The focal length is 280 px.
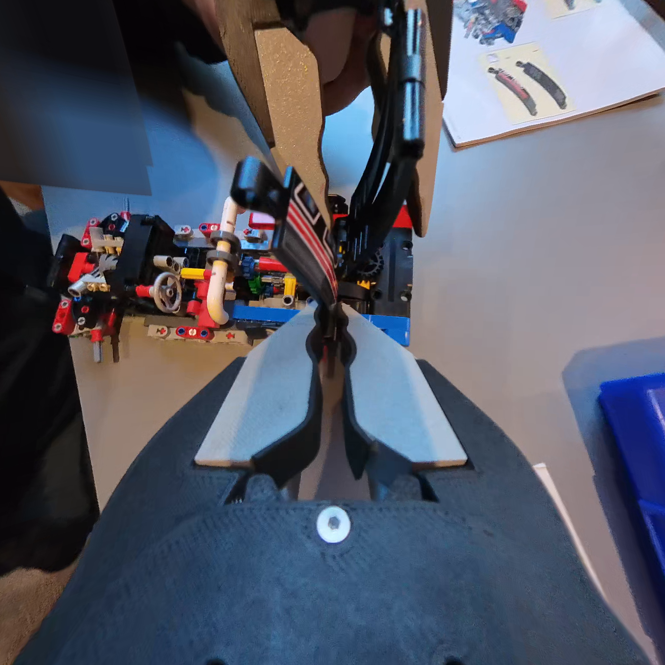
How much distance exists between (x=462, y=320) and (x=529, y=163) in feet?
0.481

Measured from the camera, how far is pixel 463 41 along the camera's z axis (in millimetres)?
257

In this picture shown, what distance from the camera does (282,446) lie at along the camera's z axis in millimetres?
67

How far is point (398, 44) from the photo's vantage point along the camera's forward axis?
0.078 metres

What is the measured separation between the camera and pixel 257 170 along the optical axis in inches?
2.37

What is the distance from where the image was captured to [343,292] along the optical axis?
15.3cm

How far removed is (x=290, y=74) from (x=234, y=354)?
16.3cm

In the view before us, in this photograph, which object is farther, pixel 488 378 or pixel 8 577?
pixel 8 577

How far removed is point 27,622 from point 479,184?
4.568 ft

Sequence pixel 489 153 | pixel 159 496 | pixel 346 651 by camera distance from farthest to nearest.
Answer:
pixel 489 153 → pixel 159 496 → pixel 346 651

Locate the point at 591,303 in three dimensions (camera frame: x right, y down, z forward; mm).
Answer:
(183, -20, 197)

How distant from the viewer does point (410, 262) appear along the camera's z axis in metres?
0.163

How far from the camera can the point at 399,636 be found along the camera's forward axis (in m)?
0.038

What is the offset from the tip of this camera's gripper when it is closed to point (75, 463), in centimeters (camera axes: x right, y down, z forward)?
(-25.7, 14.6, 12.7)

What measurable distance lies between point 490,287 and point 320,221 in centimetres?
16.3

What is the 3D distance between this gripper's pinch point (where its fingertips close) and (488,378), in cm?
12.2

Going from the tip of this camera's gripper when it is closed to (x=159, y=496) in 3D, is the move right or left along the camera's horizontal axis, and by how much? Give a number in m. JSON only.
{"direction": "left", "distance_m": 0.035}

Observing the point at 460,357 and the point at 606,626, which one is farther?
the point at 460,357

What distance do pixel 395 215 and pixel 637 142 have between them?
274 millimetres

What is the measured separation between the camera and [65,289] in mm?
194

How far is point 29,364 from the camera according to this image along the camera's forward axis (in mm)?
255

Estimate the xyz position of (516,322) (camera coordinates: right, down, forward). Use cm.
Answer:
(13.0, -0.7, 19.8)

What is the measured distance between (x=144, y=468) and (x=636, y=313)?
28.8cm

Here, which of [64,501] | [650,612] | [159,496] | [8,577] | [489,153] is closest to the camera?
[159,496]

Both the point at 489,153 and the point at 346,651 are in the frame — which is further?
the point at 489,153

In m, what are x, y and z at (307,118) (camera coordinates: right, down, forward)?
(-0.012, -0.099, 0.128)

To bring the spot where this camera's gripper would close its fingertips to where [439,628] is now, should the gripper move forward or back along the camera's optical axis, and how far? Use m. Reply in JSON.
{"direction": "back", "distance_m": 0.114}
